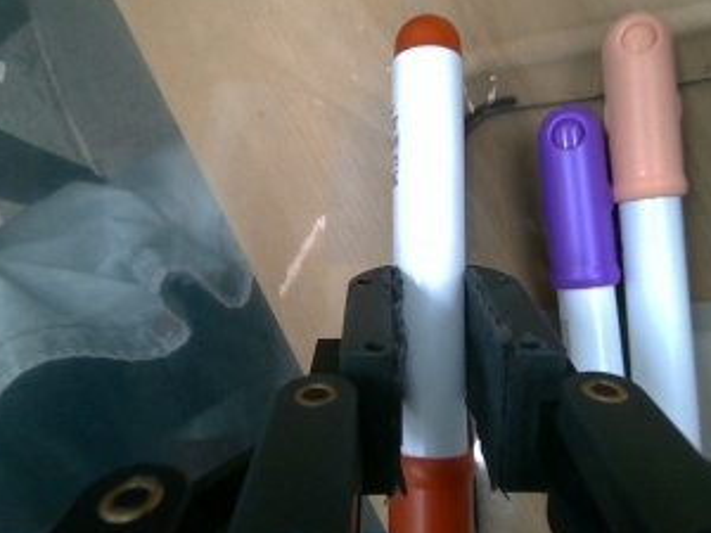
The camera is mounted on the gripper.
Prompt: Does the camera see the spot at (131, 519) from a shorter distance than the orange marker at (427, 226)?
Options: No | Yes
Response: Yes

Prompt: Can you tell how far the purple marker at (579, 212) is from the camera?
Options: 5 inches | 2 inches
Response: 5 inches

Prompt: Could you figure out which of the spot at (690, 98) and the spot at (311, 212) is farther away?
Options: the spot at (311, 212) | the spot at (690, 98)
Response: the spot at (311, 212)

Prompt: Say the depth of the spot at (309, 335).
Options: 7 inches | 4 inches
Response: 7 inches

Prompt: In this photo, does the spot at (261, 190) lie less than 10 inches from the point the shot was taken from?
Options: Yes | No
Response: Yes

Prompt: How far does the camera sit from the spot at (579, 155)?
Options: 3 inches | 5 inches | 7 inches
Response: 5 inches

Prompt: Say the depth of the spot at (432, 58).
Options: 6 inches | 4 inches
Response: 4 inches

